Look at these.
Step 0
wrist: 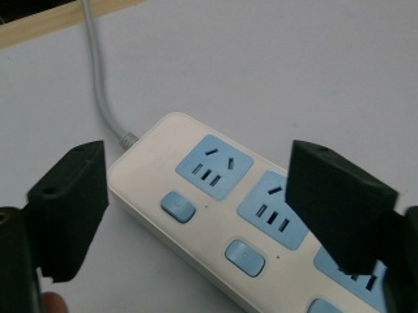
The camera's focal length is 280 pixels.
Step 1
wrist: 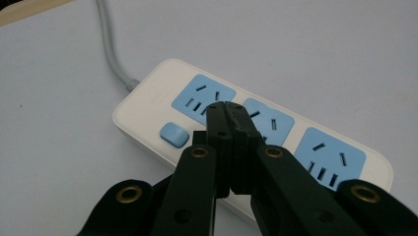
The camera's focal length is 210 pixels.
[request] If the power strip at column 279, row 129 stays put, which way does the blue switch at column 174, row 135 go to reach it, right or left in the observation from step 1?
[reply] Right
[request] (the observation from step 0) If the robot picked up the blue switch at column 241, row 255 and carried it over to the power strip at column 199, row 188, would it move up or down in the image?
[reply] Up
